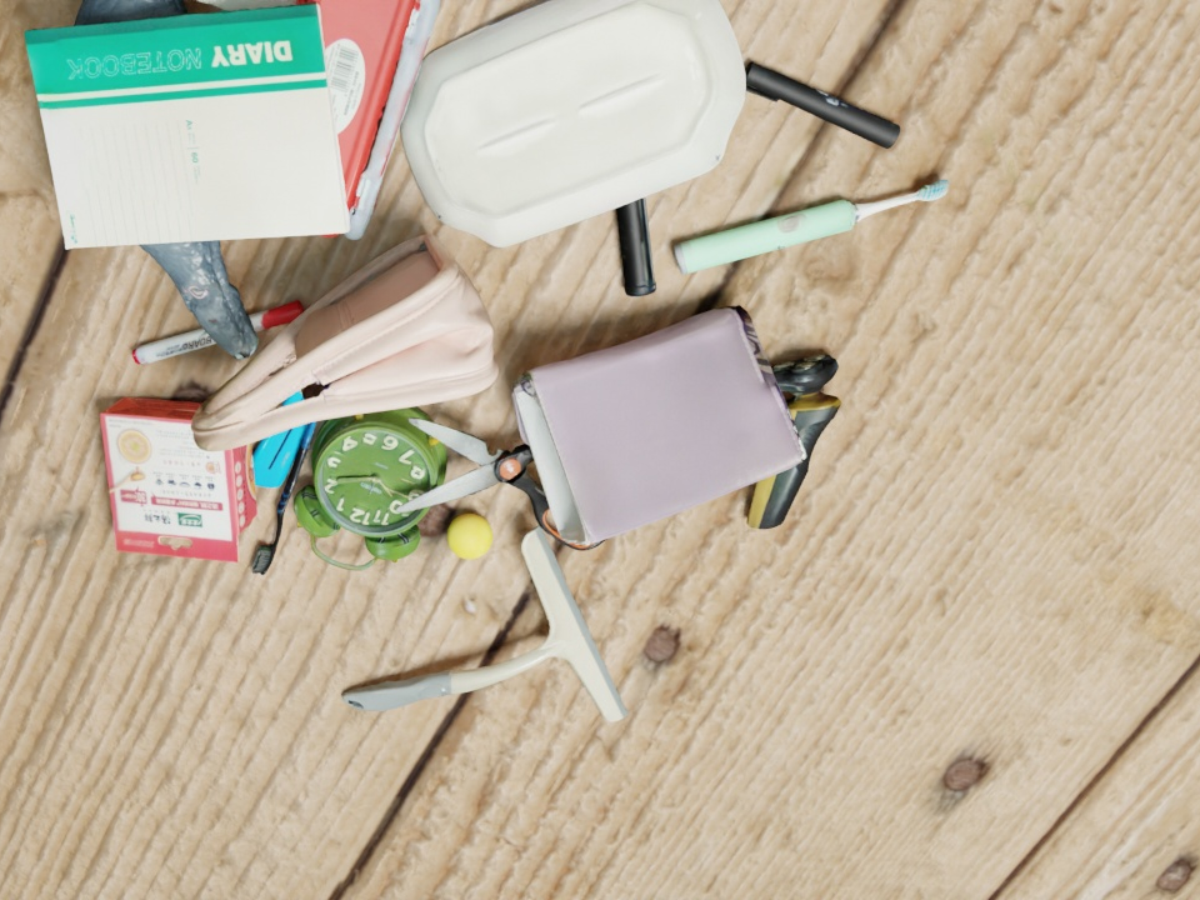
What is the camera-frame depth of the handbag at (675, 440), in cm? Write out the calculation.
Opposite edges: (538, 470), (776, 378)
Real size across the view: about 20.5 cm
Size in the image = sqrt((776 - 538)^2 + (470 - 378)^2) = 255 px
Focal length: about 1150 px
Depth = focal length * real size / size in the image = 1150 * 20.5 / 255 = 92.5 cm
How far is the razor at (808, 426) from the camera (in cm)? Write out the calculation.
Opposite edges: (810, 355), (778, 526)
Real size across the view: about 15.0 cm
Size in the image = sqrt((810 - 778)^2 + (526 - 355)^2) = 174 px
Depth = focal length * real size / size in the image = 1150 * 15.0 / 174 = 99.1 cm
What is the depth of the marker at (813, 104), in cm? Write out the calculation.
Opposite edges: (745, 74), (897, 137)
Real size across the view: about 12.9 cm
Size in the image = sqrt((897 - 745)^2 + (137 - 74)^2) = 165 px
Depth = focal length * real size / size in the image = 1150 * 12.9 / 165 = 89.9 cm
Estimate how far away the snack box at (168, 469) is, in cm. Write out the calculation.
Opposite edges: (177, 400), (177, 557)
Real size across the view: about 13.2 cm
Size in the image = 557 - 400 = 157 px
Depth = focal length * real size / size in the image = 1150 * 13.2 / 157 = 96.7 cm
